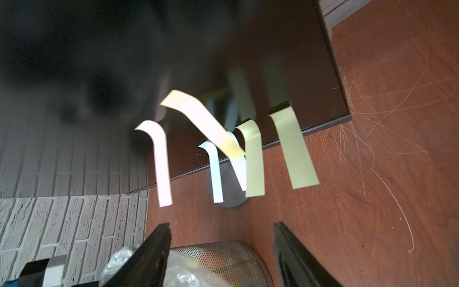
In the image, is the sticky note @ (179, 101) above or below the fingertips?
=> above
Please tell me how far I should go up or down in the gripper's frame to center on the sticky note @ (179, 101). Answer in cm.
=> 6 up
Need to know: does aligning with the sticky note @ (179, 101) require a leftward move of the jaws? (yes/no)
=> yes
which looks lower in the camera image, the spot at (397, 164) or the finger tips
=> the finger tips
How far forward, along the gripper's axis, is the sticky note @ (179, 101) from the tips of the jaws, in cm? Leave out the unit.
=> 6
